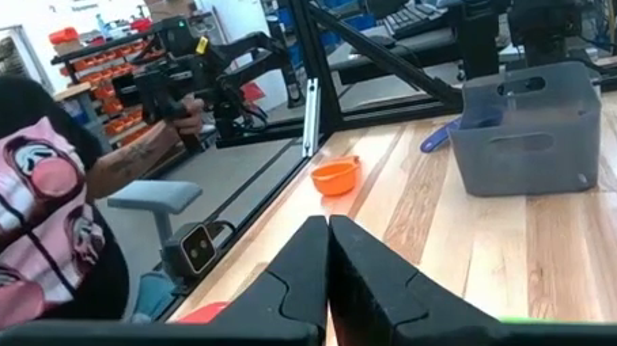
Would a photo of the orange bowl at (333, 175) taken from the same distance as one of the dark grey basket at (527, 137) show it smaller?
yes

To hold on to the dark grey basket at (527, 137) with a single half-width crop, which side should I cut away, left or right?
left

